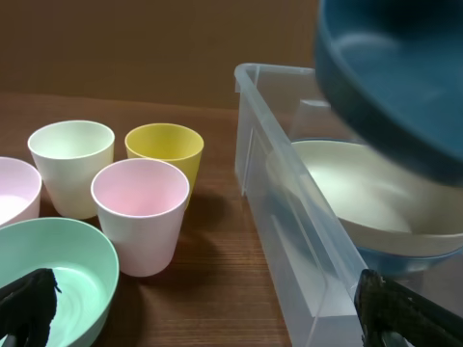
Gripper's leading side when heading for the yellow cup, camera view: left or right?
left

Would shifting the gripper to the right, as the camera sees it, shrink its sideways misalignment with the yellow cup?
no

